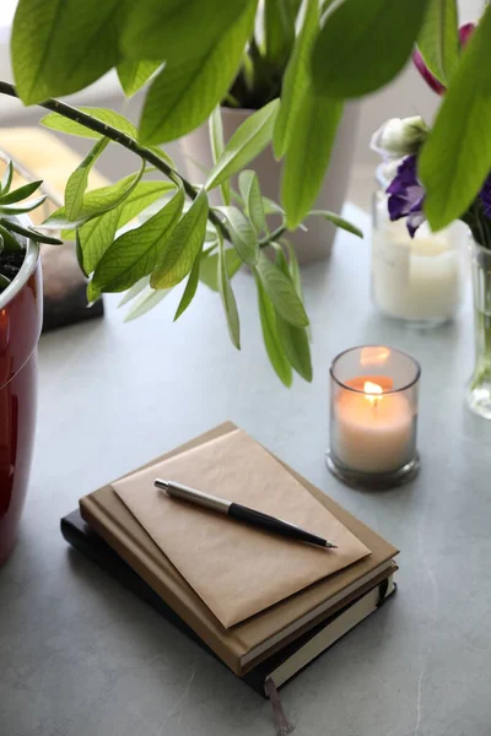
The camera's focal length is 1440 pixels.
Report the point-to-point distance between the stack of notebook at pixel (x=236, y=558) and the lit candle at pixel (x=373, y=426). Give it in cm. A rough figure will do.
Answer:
17
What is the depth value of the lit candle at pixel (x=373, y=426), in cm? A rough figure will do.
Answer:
105
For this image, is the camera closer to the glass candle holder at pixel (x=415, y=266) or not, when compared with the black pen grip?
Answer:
nope
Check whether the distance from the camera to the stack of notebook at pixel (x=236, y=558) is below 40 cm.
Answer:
nope
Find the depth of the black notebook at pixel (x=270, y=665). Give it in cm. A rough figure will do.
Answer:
89
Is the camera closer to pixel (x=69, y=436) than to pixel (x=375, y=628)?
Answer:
nope
